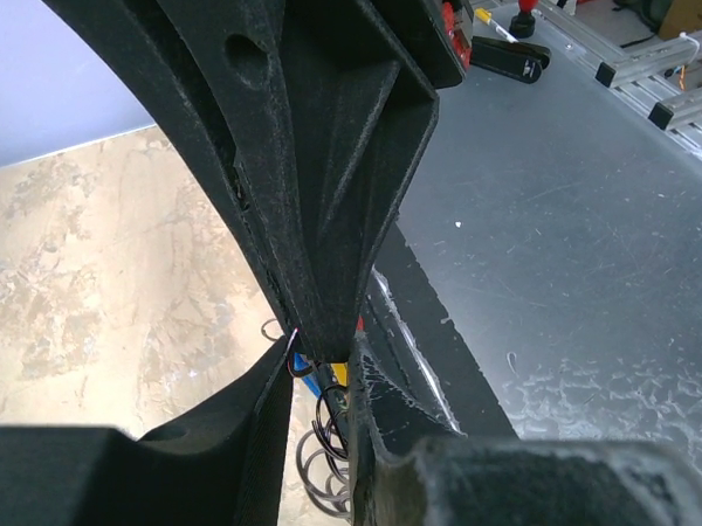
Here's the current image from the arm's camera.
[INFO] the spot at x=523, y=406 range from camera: 409 mm
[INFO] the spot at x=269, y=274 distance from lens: 114 mm
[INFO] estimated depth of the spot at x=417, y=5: 99 mm
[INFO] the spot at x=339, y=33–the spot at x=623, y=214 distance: 538 mm
